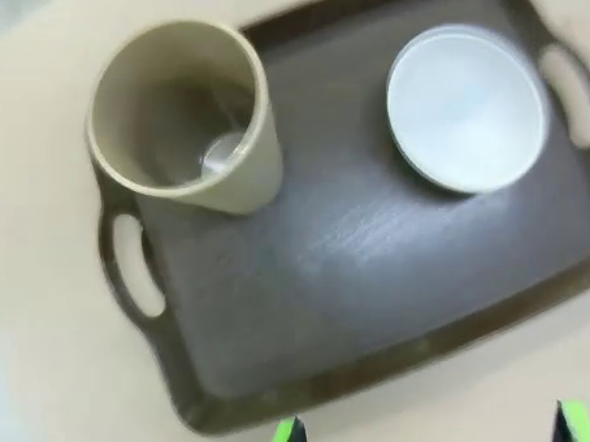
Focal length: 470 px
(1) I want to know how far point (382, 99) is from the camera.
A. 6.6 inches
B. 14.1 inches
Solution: B. 14.1 inches
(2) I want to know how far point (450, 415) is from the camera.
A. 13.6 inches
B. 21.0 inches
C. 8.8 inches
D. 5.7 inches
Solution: A. 13.6 inches
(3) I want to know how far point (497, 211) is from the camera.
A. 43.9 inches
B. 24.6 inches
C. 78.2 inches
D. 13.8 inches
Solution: D. 13.8 inches
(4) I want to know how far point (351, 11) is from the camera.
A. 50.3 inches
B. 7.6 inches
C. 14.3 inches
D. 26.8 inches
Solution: C. 14.3 inches
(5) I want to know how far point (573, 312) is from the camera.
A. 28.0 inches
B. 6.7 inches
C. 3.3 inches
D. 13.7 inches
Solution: D. 13.7 inches
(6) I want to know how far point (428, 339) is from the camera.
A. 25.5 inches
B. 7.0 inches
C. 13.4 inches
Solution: C. 13.4 inches
